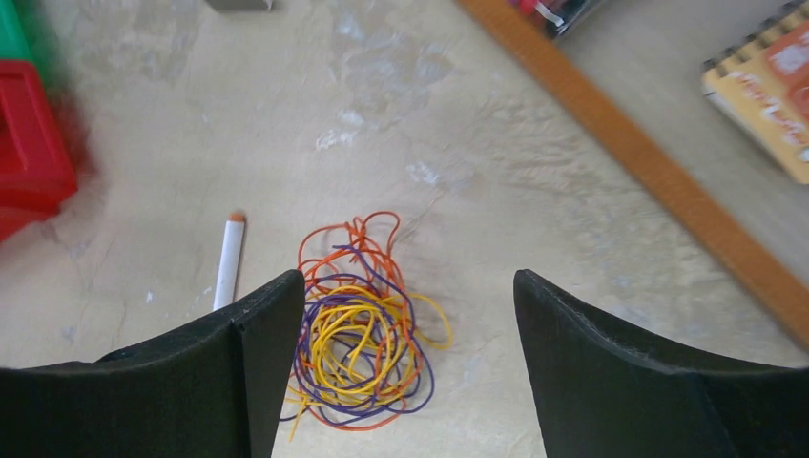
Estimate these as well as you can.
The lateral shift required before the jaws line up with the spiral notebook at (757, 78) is 7.5 inches right.
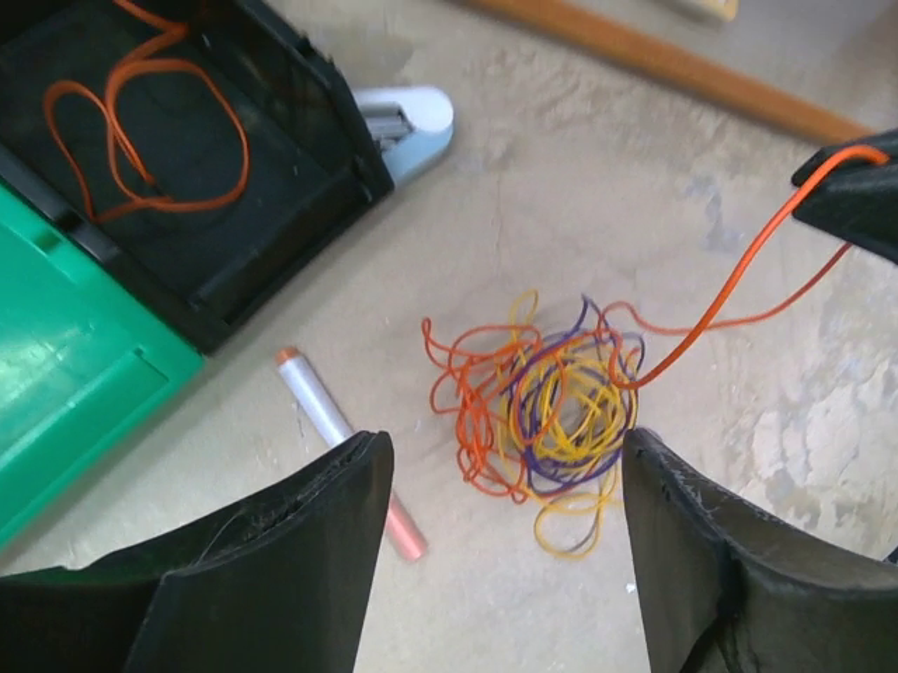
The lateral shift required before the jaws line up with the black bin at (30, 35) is 9.0 inches left.
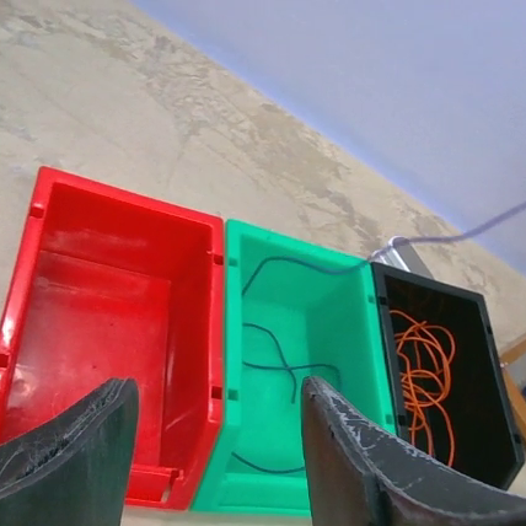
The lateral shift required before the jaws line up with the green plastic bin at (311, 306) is 2.5 inches right.
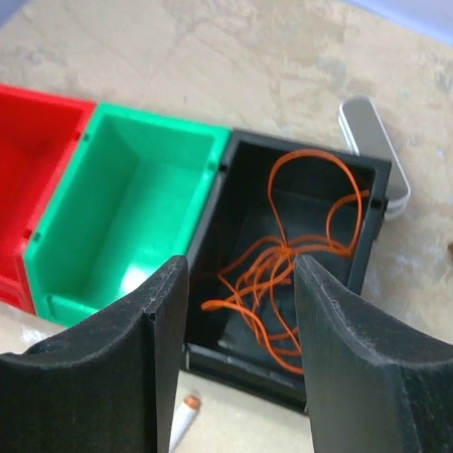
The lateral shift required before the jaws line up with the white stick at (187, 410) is 1.7 inches left.
